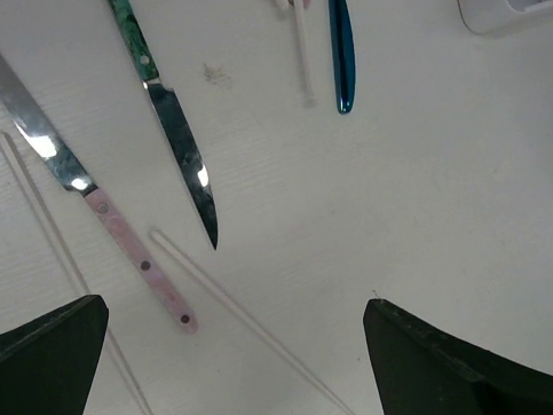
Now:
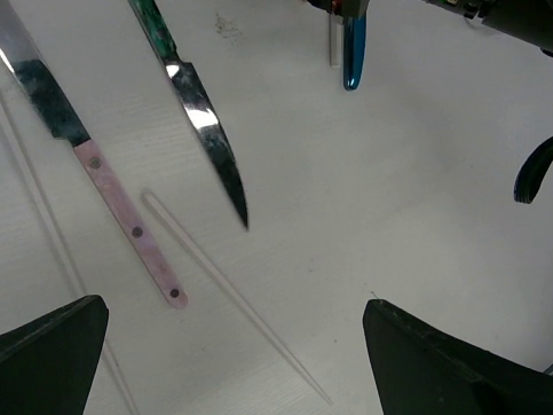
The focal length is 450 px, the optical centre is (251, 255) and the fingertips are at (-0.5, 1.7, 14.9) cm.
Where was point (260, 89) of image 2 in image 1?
[251, 124]
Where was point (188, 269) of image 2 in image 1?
[197, 297]
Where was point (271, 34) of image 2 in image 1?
[258, 73]
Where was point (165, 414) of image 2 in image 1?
out of view
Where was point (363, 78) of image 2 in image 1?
[358, 99]
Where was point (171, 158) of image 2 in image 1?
[173, 196]
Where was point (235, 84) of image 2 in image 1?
[226, 122]
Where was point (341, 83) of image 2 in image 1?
[335, 107]
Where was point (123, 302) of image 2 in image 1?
[138, 329]
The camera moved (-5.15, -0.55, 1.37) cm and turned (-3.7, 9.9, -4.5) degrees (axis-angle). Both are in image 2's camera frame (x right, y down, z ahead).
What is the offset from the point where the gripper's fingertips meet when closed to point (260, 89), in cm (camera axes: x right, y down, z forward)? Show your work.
Same point in image 1: (251, 124)
Lens distortion: small
Without the rotation = (251, 124) rotated by (3.7, -9.9, 4.5) degrees = (184, 87)
Parallax in x = 184 − 260 = -76 px
Pixels from centre = 184 − 251 = -67 px
Depth = (focal length × move right − pixels from centre × move ahead) ÷ parallax = (450 × (-5.15) − (-67) × 1.37) ÷ (-76) = (-2317.5 − (-91.79)) ÷ (-76) = -2225.71 ÷ (-76) = 29.3 cm
Right of the camera = (x − centre x) × depth ÷ focal length = (260 − 251) × 29.3 ÷ 450 = 0.6 cm
Down from the camera = (y − centre y) × depth ÷ focal length = (89 − 255) × 29.3 ÷ 450 = -10.8 cm
Offset = (right, down, depth) − fingertips = (0.6, -10.8, 29.3) − (-0.5, 1.7, 14.9) = (1.1, -12.5, 14.4) cm
Is that point where the fingertips would close? no
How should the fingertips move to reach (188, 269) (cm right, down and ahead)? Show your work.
Same point in image 1: (197, 297)
Lens distortion: small
Without the rotation = (197, 297) rotated by (3.7, -9.9, 4.5) degrees = (114, 261)
Parallax in x = 114 − 188 = -74 px
Pixels from centre = 114 − 251 = -137 px
Depth = (focal length × move right − pixels from centre × move ahead) ÷ parallax = (450 × (-5.15) − (-137) × 1.37) ÷ (-74) = (-2317.5 − (-187.69)) ÷ (-74) = -2129.81 ÷ (-74) = 28.8 cm
Right of the camera = (x − centre x) × depth ÷ focal length = (188 − 251) × 28.8 ÷ 450 = -4.0 cm
Down from the camera = (y − centre y) × depth ÷ focal length = (269 − 255) × 28.8 ÷ 450 = 0.9 cm
Offset = (right, down, depth) − fingertips = (-4.0, 0.9, 28.8) − (-0.5, 1.7, 14.9) = (-3.5, -0.8, 13.9) cm
Is that point where the fingertips would close? no
